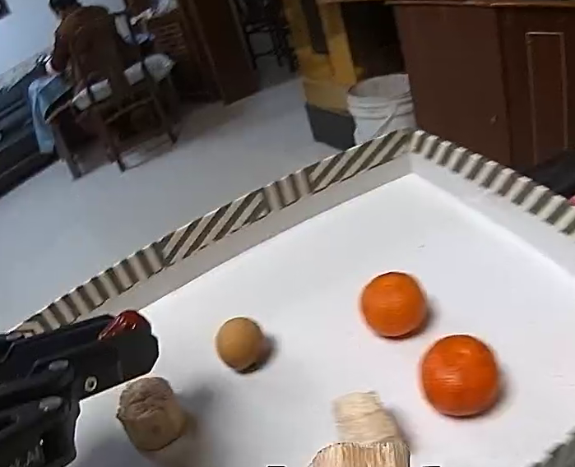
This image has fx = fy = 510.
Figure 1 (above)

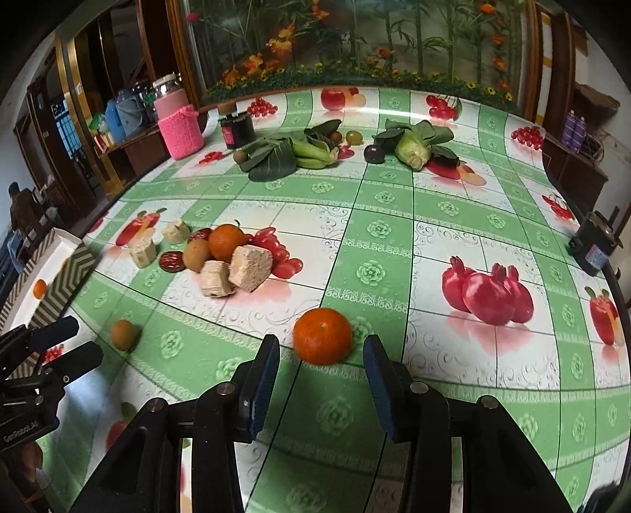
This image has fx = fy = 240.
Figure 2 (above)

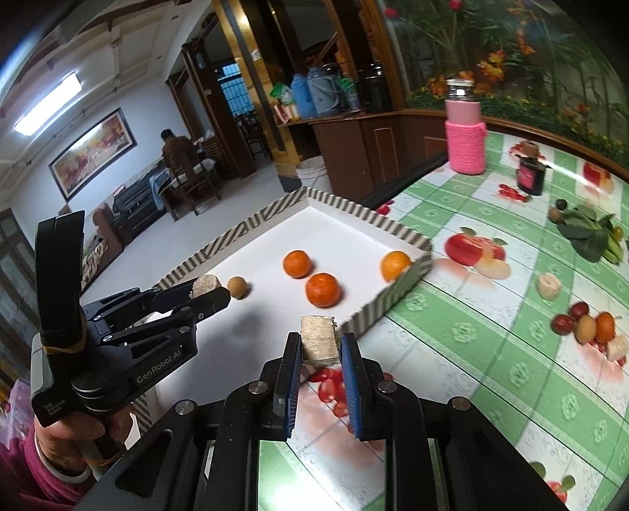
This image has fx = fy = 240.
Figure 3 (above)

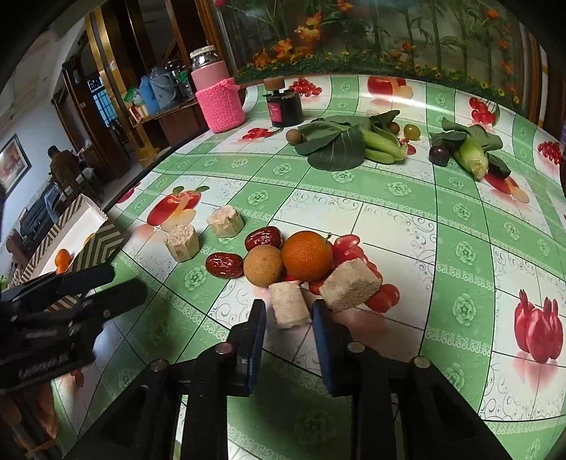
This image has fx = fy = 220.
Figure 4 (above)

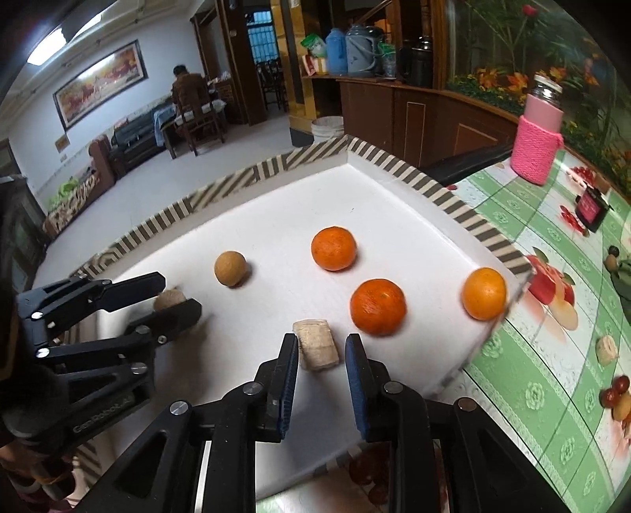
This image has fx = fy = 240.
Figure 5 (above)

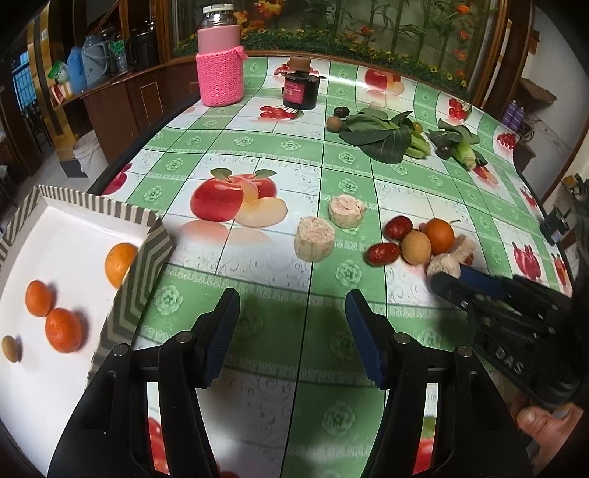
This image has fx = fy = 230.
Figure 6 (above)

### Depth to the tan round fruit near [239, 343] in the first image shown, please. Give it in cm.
22.9 cm

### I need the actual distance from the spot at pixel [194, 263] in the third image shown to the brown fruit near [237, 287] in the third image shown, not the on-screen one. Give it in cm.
9.3 cm

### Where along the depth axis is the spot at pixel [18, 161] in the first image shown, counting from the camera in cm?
384.1 cm

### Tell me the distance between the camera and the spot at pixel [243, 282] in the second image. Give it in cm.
16.3 cm

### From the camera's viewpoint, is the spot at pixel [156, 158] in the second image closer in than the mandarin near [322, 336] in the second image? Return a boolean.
false

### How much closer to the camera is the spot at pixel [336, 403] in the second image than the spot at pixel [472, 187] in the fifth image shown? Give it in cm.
12.0 cm

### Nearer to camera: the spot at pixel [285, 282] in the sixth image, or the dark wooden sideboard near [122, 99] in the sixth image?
the spot at pixel [285, 282] in the sixth image

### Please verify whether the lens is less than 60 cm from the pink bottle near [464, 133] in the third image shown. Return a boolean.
true

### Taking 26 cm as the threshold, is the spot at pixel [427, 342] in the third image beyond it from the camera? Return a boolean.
false

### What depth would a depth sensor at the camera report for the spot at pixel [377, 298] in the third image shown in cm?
18.9 cm

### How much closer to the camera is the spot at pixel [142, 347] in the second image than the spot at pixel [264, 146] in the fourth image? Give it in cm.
13.4 cm

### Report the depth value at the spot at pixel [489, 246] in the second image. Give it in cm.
18.1 cm

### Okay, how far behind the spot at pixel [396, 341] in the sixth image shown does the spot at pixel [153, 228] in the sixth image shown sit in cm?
5.0 cm

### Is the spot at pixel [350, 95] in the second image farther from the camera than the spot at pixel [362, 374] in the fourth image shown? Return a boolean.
true

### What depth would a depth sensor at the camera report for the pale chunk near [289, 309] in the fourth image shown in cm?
11.3 cm

